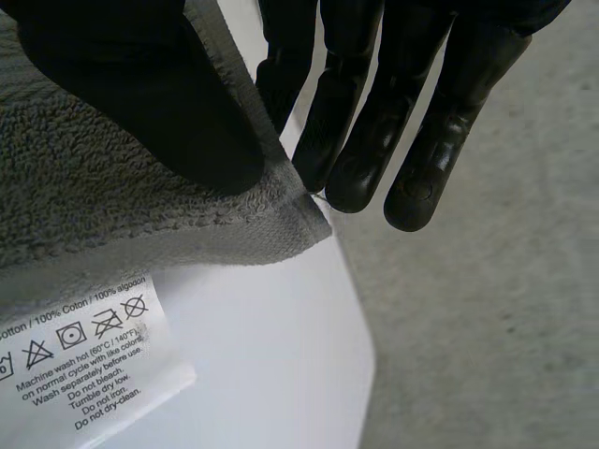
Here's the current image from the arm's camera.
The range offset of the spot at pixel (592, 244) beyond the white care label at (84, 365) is 32.1cm.
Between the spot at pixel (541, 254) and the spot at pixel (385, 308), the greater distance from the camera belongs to the spot at pixel (385, 308).
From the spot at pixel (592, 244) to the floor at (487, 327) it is 18.1cm.
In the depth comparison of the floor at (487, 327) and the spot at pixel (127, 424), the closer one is the spot at pixel (127, 424).
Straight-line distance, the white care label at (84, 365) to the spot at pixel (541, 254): 55.4cm.
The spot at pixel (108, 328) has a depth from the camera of 17.8cm.
